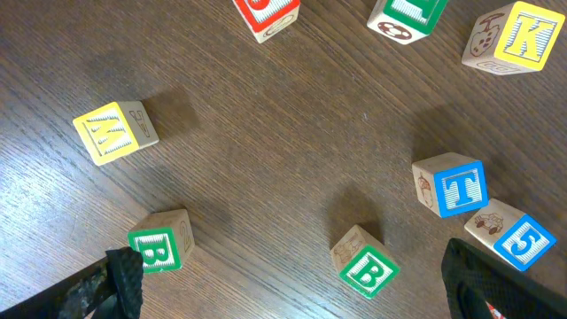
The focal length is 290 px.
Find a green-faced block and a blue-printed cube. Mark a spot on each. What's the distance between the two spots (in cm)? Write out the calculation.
Green-faced block: pixel (160, 237), depth ≈ 18.2 cm
Blue-printed cube: pixel (452, 189), depth ≈ 17.6 cm
Gap in the image plane ≈ 18.5 cm
Depth gap = 18.2 − 17.6 = 0.6 cm
Total distance = √(gap in the image plane² + depth gap²) = √(18.5² + 0.6²) = 18.5 cm
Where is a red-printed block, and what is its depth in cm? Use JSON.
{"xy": [270, 14], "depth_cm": 15.6}
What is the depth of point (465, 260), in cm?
7.8
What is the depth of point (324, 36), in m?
0.188
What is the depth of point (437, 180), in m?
0.175
